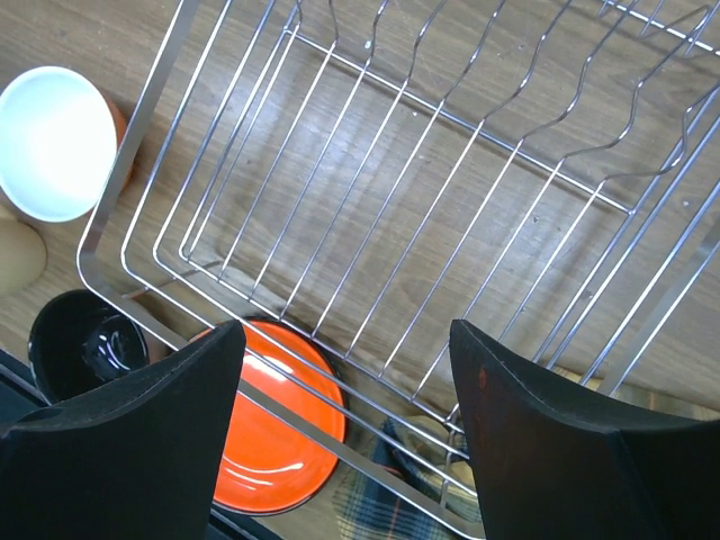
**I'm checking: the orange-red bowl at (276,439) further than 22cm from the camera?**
yep

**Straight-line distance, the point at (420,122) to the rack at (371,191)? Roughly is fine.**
Straight line: 6cm.

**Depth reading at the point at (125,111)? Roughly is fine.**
I'd say 39cm.

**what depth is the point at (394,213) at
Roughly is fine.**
About 35cm from the camera.

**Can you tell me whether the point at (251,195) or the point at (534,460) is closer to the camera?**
The point at (534,460) is in front.

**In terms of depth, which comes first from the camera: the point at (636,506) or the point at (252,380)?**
The point at (636,506), it seems.

